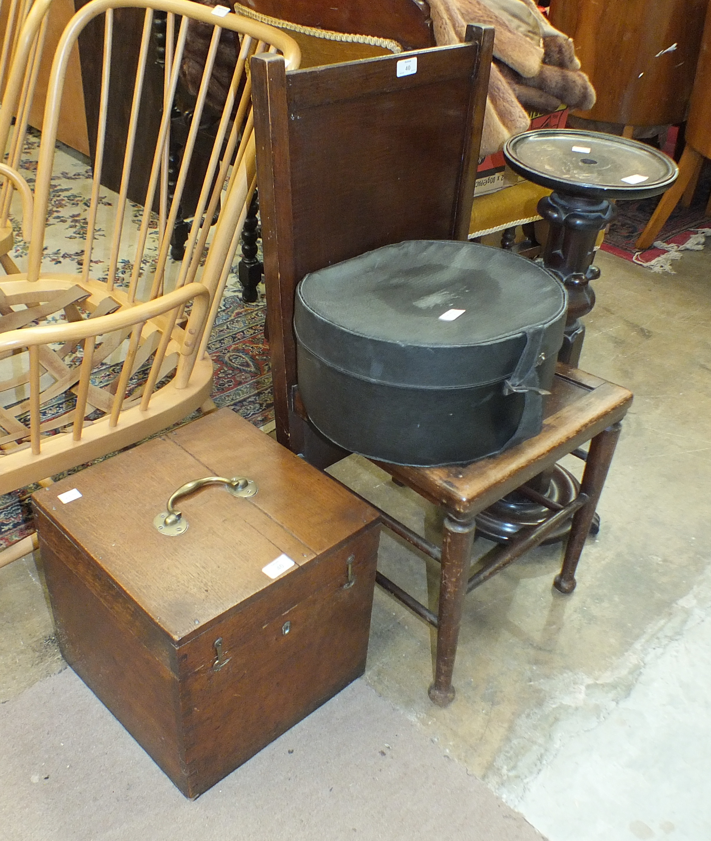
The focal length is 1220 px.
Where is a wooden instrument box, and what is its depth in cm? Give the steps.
Location: (208, 590)
Edge pixels: (155, 439), (266, 742)
Size in pixels = √((266 − 155)² + (742 − 439)²) = 323 px
Actual size ≈ 44.4 cm
Depth = focal length × actual size ÷ size in pixels = 1220 × 44.4 ÷ 323 = 167.7 cm
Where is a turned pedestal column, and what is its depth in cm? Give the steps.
Location: (574, 267)
Edge pixels: (527, 526), (594, 133)
Size in pixels = √((594 − 527)² + (526 − 133)²) = 399 px
Actual size ≈ 63.4 cm
Depth = focal length × actual size ÷ size in pixels = 1220 × 63.4 ÷ 399 = 193.9 cm
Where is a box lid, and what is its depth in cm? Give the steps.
Location: (209, 515)
Edge pixels: (43, 512), (373, 509)
Size in pixels = √((373 − 43)² + (512 − 509)²) = 330 px
Actual size ≈ 45.7 cm
Depth = focal length × actual size ÷ size in pixels = 1220 × 45.7 ÷ 330 = 169.0 cm
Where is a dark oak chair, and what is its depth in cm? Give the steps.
Location: (377, 198)
Edge pixels: (331, 67), (453, 693)
Size in pixels = √((453 − 331)² + (693 − 67)²) = 638 px
Actual size ≈ 92.1 cm
Depth = focal length × actual size ÷ size in pixels = 1220 × 92.1 ÷ 638 = 176.1 cm
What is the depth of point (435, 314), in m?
1.630
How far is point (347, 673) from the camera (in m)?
1.861
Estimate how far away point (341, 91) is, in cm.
166.6
